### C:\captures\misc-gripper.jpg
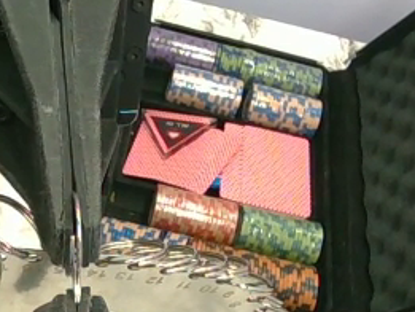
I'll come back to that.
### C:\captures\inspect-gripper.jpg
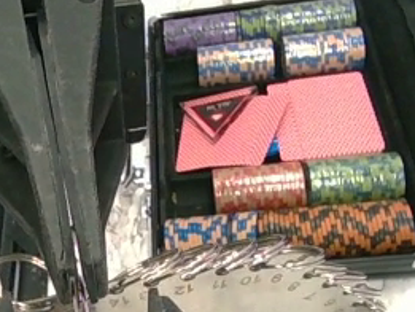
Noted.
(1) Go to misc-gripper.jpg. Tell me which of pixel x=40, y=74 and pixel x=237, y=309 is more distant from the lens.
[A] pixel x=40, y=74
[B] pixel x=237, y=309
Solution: B
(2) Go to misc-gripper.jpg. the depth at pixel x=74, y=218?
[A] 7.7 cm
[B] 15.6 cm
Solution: B
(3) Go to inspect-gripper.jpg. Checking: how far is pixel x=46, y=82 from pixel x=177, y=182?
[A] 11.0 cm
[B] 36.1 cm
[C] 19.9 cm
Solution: B
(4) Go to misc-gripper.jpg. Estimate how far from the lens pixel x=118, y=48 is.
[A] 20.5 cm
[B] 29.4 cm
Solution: A
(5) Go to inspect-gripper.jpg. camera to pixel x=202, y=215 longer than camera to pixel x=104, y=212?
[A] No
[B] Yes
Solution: B
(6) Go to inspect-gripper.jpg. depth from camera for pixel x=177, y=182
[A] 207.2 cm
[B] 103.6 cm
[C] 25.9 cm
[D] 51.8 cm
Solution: D
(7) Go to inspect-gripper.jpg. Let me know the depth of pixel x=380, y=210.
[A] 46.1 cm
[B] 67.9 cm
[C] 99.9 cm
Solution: A
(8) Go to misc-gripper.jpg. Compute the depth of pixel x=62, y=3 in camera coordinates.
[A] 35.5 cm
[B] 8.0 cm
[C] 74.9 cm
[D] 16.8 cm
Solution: D
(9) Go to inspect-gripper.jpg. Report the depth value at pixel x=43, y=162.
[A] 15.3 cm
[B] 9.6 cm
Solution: A
